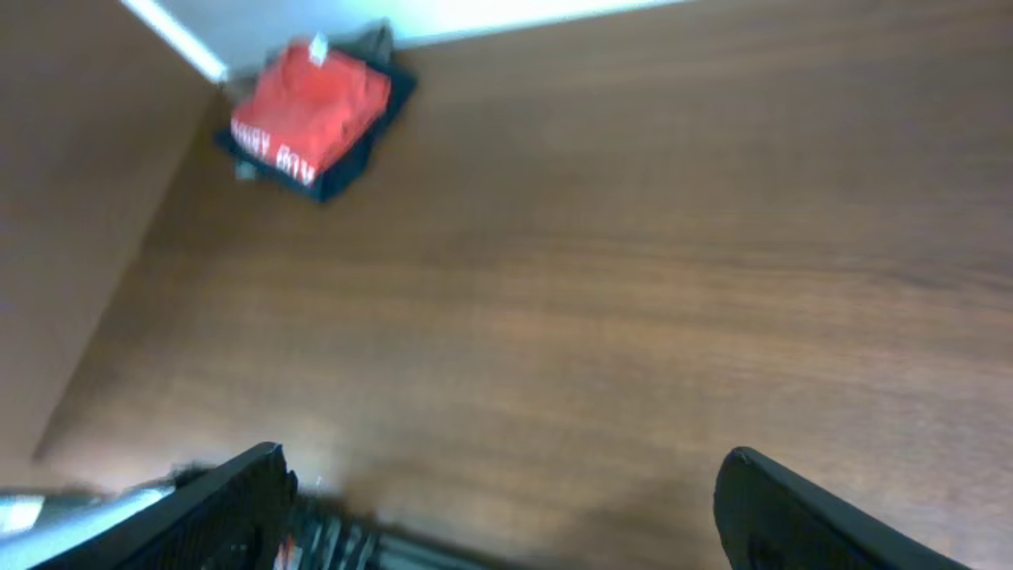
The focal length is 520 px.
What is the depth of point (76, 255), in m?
0.878
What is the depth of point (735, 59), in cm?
63.3
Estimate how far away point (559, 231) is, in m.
0.625
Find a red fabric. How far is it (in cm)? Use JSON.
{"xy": [314, 105], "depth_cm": 78.3}
